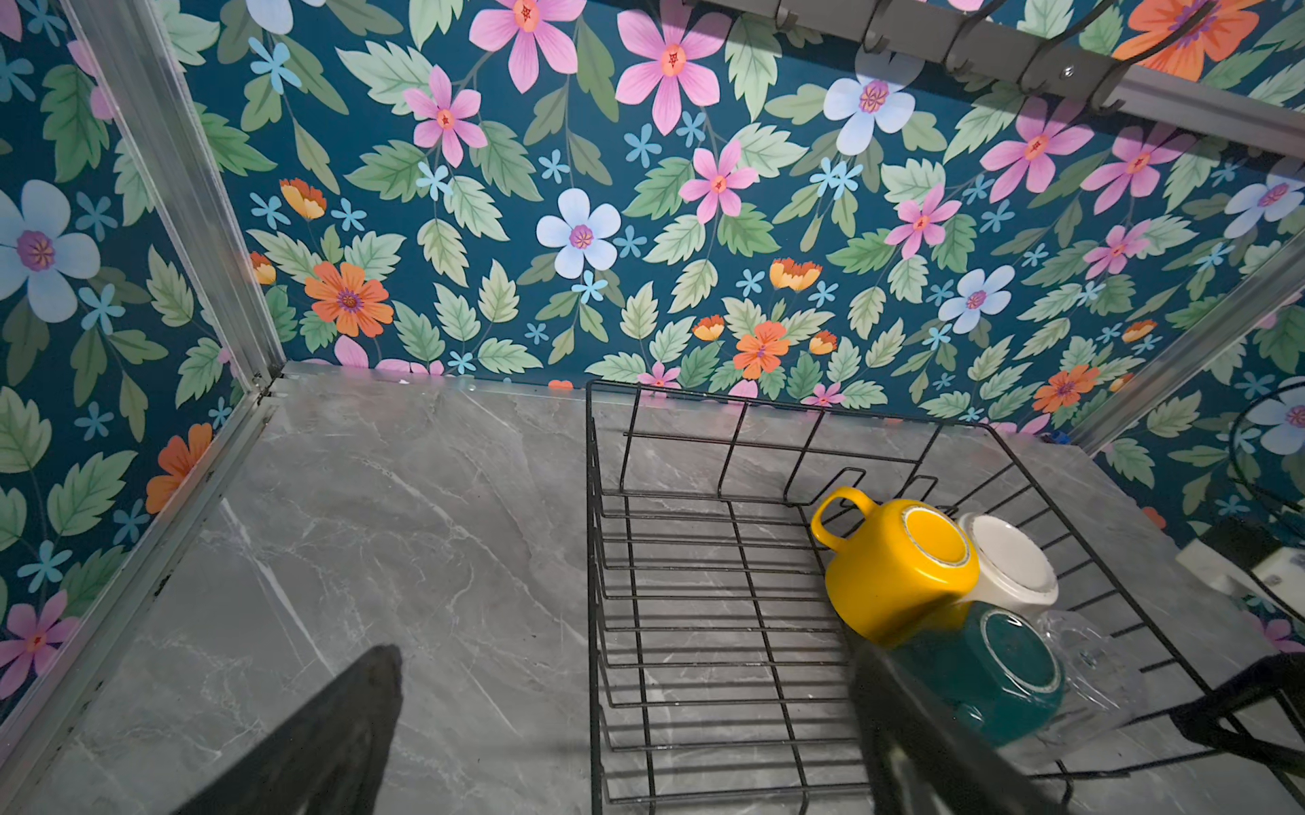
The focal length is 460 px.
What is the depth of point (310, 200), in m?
0.441
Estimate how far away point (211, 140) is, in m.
0.403
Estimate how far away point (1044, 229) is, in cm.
52.0
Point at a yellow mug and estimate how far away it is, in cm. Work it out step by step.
Pixel: (904, 567)
Opposite edges: (827, 591), (942, 513)
Apparent span = sqrt((942 - 827)^2 + (591 - 513)^2) = 139 px
Physical span ≈ 11.3 cm
Depth = focal length * physical span / apparent span = 460 * 11.3 / 139 = 37.4 cm
